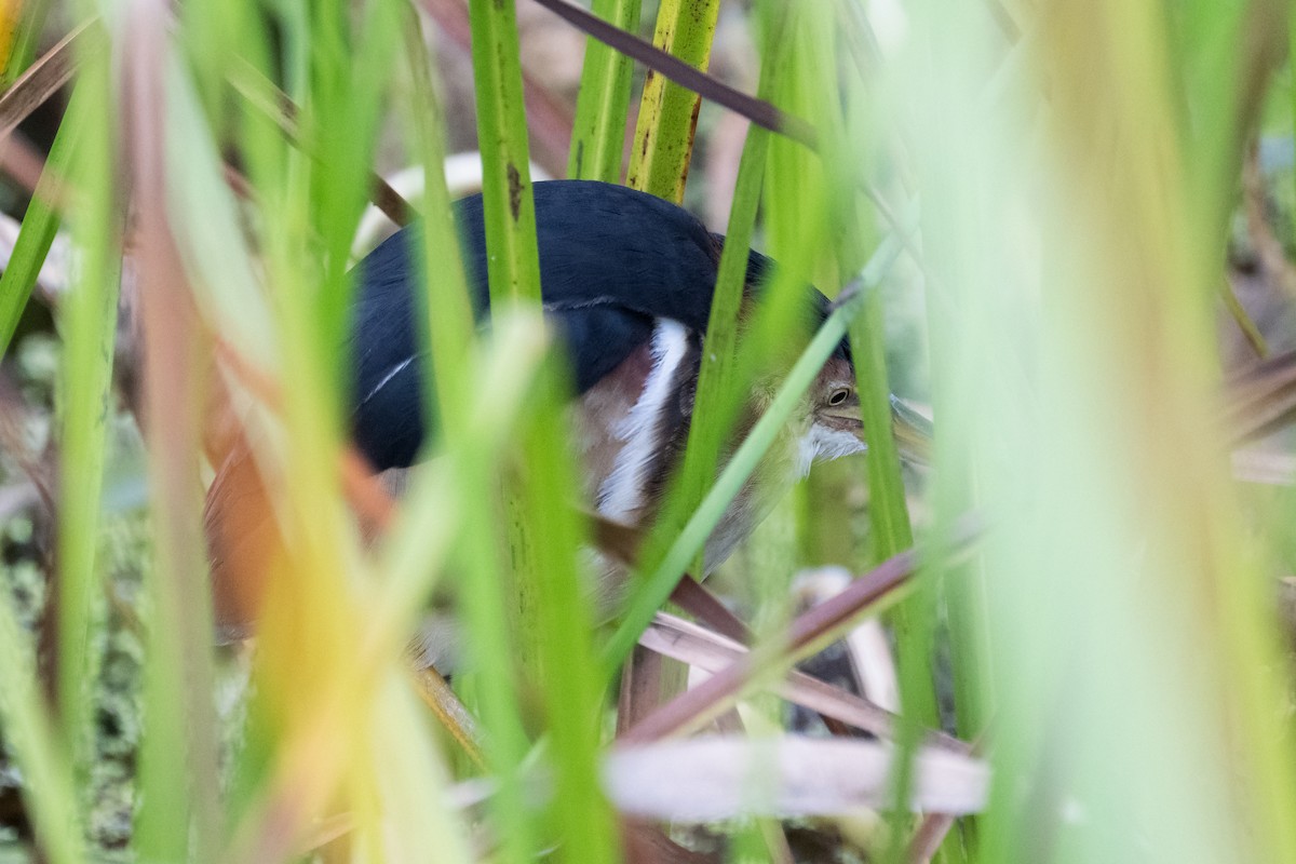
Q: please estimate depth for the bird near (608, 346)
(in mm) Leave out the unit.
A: 709
